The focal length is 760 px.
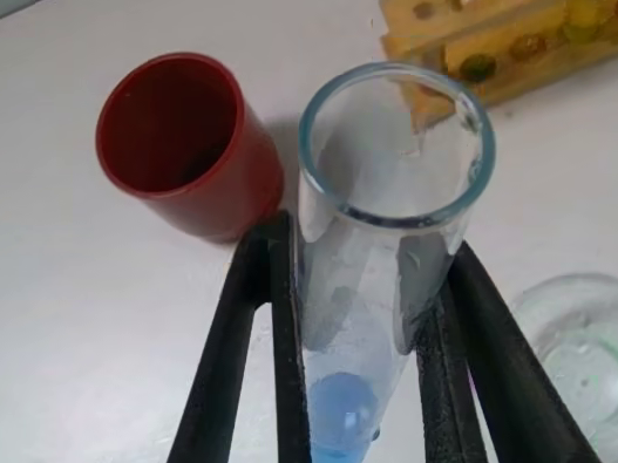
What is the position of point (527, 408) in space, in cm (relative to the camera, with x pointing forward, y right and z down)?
(9.0, 2.6, 2.1)

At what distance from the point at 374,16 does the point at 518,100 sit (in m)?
0.109

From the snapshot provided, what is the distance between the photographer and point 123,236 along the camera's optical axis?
48.0 centimetres

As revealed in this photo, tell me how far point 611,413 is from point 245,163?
219 mm

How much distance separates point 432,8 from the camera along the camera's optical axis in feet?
1.210

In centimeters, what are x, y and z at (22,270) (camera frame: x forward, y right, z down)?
(49.1, -18.8, 2.6)

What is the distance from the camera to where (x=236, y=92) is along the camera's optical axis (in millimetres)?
378

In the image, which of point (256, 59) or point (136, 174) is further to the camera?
point (256, 59)

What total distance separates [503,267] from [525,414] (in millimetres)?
327

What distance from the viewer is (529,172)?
42.3 cm

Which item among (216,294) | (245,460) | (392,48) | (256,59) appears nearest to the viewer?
(392,48)

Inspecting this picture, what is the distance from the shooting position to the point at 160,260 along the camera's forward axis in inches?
18.35

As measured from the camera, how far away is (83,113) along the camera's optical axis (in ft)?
1.717

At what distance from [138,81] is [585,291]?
0.258 m

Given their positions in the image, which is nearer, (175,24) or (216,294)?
(216,294)

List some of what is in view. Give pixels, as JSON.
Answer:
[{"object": "tube", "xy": [344, 426]}]

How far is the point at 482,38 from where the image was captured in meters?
0.434

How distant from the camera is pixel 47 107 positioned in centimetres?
53.5
